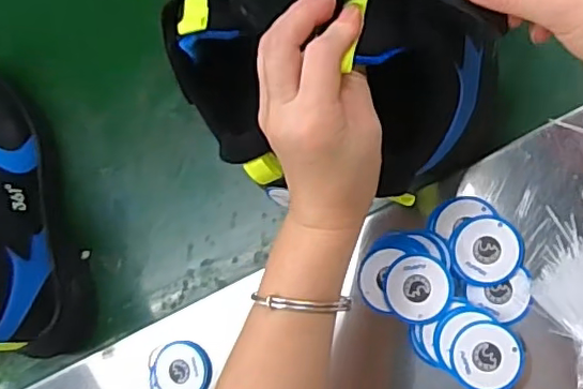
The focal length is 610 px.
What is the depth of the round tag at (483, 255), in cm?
44.3
